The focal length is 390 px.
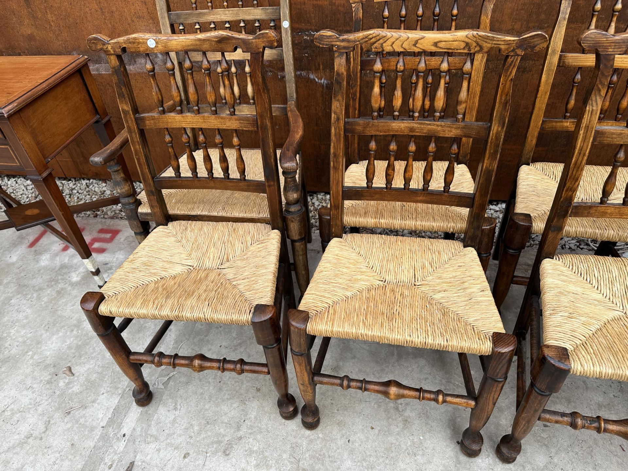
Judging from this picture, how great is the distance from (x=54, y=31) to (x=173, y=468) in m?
2.33

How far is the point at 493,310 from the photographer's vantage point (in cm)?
112

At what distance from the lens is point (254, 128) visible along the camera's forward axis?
1270mm

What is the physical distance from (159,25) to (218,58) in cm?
81

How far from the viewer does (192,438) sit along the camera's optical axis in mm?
1429

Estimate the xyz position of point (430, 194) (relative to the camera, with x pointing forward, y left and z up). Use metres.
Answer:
(1.30, -0.39, 0.14)

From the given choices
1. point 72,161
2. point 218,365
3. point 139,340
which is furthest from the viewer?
point 72,161

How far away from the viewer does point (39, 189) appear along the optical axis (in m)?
1.66

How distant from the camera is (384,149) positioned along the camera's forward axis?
2287 mm

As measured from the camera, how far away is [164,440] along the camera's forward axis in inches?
56.2

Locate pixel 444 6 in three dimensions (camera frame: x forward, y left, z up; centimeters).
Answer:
(180, -61, 106)

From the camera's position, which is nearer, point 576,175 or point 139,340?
point 576,175

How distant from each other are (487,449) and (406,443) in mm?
275

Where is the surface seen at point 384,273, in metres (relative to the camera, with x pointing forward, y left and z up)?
(1.27, -0.23, -0.13)

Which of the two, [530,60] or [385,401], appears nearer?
[385,401]

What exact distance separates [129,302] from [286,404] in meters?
0.67

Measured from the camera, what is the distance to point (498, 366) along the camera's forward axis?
1.05 m

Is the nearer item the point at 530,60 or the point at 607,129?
the point at 607,129

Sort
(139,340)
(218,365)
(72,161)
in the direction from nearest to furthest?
(218,365)
(139,340)
(72,161)

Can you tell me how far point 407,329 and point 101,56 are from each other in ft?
7.36

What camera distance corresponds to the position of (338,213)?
1392 mm

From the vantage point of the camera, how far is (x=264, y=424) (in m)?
1.46

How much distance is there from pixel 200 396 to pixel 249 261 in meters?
0.64
